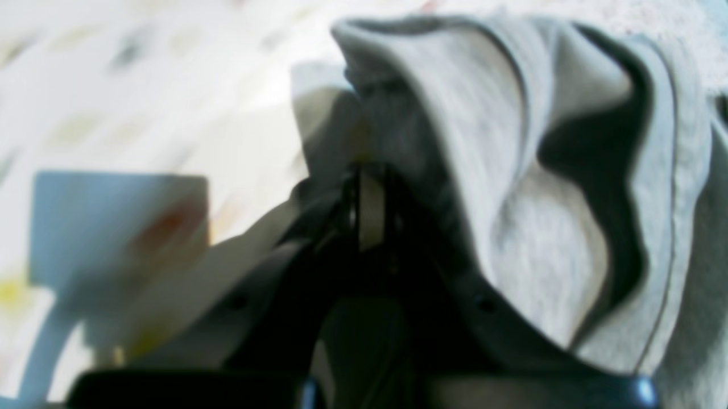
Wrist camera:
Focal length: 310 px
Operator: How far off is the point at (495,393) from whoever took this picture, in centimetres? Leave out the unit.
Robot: 4.0
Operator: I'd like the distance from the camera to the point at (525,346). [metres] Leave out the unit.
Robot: 0.055
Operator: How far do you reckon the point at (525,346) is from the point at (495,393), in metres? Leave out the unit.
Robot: 0.019
